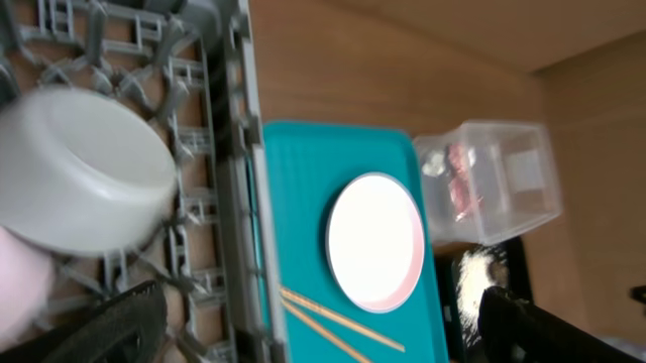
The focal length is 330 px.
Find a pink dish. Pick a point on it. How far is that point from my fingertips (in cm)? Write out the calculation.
Where the fingertips would meet: pixel (320, 298), depth ≈ 9.5 cm
Pink dish: pixel (375, 227), depth ≈ 47.6 cm
Forward = object depth - fingertip depth = 47.6 - 9.5 = 38.1 cm
Right of the fingertips ≈ 7.6 cm
Down from the fingertips ≈ 3.1 cm
Distance = √(forward² + right² + down²) = √(38.1² + 7.6² + 3.1²) = 39.0 cm
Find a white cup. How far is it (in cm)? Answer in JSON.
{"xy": [88, 172], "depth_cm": 18.0}
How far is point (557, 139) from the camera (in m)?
0.965
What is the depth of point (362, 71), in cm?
52.1
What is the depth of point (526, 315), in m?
0.075
